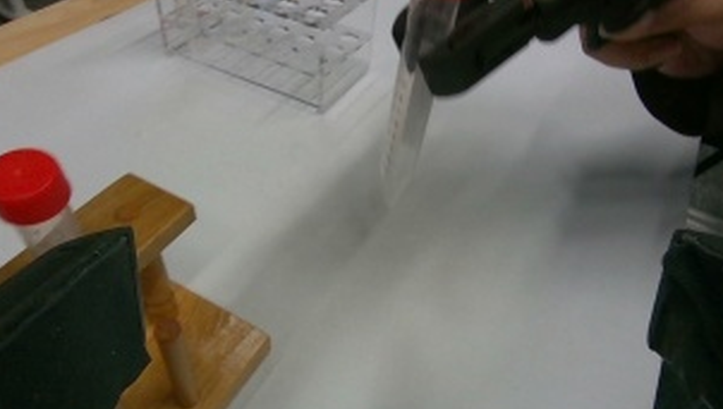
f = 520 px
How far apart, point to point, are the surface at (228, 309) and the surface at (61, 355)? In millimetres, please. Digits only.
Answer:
213
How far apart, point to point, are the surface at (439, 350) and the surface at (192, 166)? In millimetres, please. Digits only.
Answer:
200
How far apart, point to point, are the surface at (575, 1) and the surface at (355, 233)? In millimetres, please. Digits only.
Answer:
179
